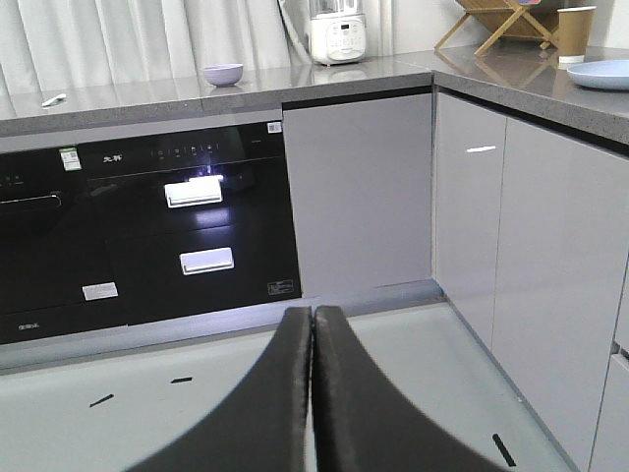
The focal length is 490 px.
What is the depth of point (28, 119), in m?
1.340
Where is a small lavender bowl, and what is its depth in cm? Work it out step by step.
Pixel: (223, 75)
Endpoints: (203, 75), (242, 75)
Size in the image = 242 − 203 = 39 px
True size ≈ 11.8 cm
Distance = focal length × true size / size in the image = 490 × 11.8 / 39 = 148.3 cm
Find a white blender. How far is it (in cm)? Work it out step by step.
Pixel: (336, 29)
Endpoints: (310, 32), (366, 32)
Size in the image = 366 − 310 = 56 px
True size ≈ 21.3 cm
Distance = focal length × true size / size in the image = 490 × 21.3 / 56 = 186.4 cm
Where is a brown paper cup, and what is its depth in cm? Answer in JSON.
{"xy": [575, 33], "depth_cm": 126.6}
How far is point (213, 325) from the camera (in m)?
1.711
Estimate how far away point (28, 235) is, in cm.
147.3
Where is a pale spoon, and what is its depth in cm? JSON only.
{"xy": [54, 101], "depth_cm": 155.0}
